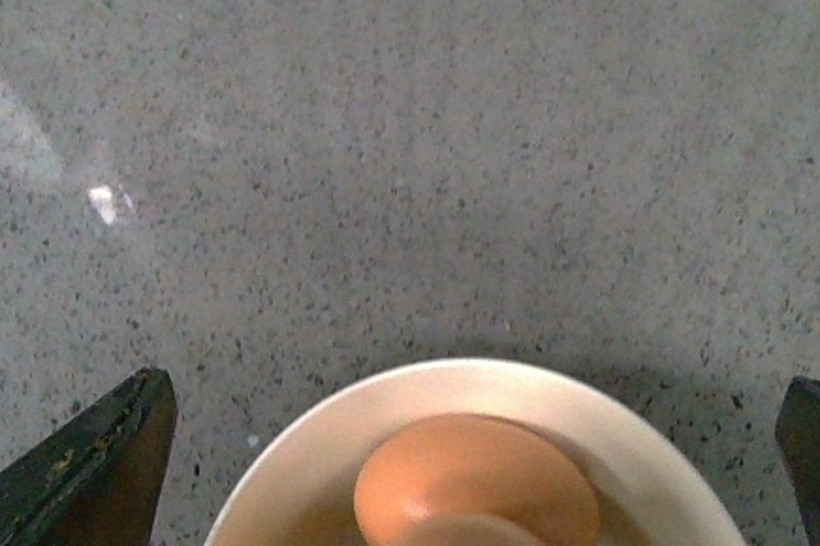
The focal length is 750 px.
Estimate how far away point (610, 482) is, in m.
0.172
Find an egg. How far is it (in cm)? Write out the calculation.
Pixel: (450, 464)
Edge pixels: (360, 474), (597, 503)
Span in the image = √((597 - 360)² + (503 - 474)²) = 239 px
Actual span ≈ 5.4 cm
Depth = focal length · actual span / span in the image = 750 · 5.4 / 239 = 16.9 cm
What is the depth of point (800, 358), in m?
0.229
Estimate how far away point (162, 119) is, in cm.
29.1
